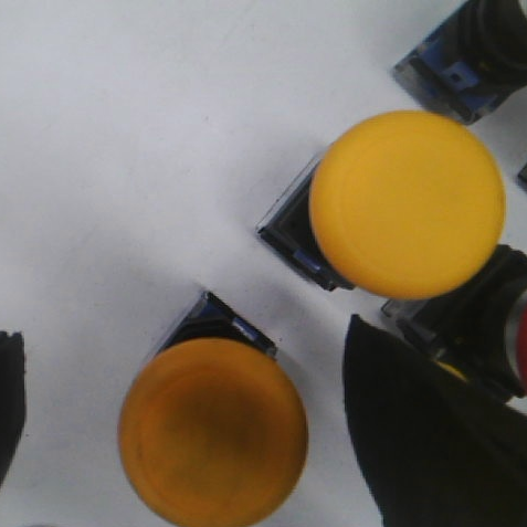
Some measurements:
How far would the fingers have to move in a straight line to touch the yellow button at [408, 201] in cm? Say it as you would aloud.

Six centimetres.

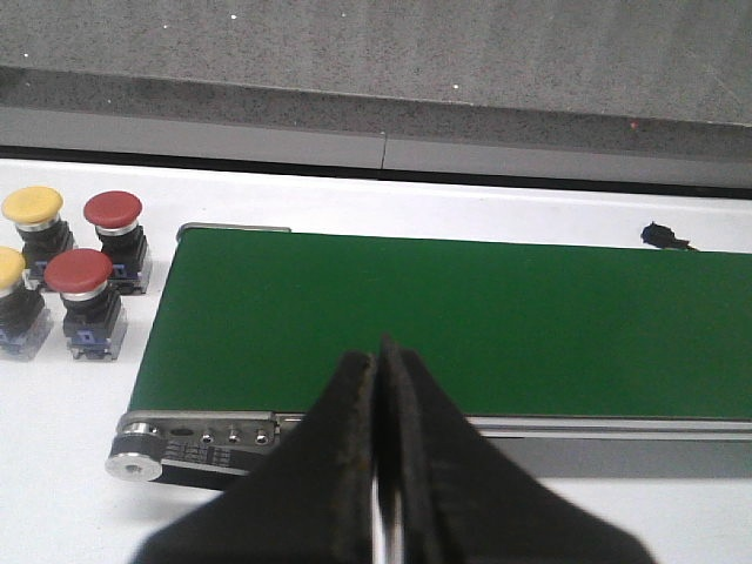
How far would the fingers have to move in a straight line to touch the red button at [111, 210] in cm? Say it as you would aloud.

Thirty-six centimetres.

